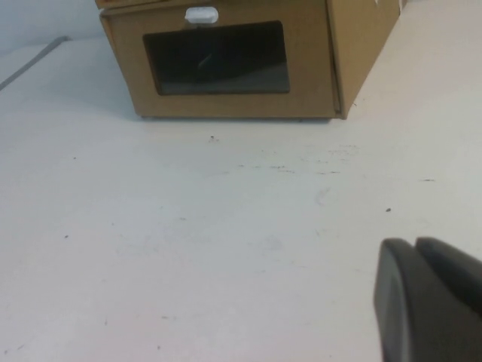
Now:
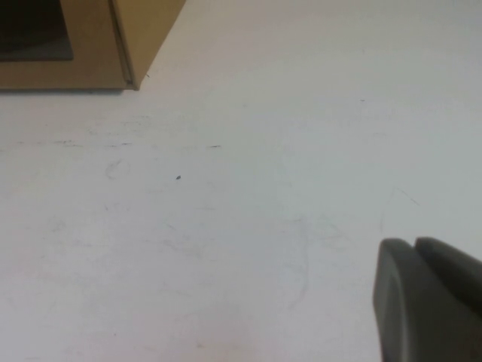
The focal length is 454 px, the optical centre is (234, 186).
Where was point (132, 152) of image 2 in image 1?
[341, 181]
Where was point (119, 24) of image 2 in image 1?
[336, 60]
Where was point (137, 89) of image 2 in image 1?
[344, 118]
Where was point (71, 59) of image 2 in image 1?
[288, 92]
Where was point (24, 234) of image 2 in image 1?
[247, 249]
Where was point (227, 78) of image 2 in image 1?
[440, 107]
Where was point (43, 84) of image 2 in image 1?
[260, 113]
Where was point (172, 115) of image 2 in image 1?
[380, 145]
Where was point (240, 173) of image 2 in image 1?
[456, 211]
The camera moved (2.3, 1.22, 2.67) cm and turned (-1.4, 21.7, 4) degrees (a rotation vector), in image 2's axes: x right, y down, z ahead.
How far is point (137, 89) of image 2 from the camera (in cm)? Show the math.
In image 1: (344, 118)
Lens distortion: small
With the camera's turn undone = (344, 118) rotated by (1.4, -21.7, -4) degrees = (164, 106)
Disparity in x = 164 - 137 = 27 px
Pixels from centre = 164 - 234 = -70 px
Depth = (focal length * move right - pixels from centre * move ahead) / disparity = (454 * 2.3 - (-70) * 2.67) / 27 = (1044.2 - (-186.9)) / 27 = 1231.1 / 27 = 45.6 cm
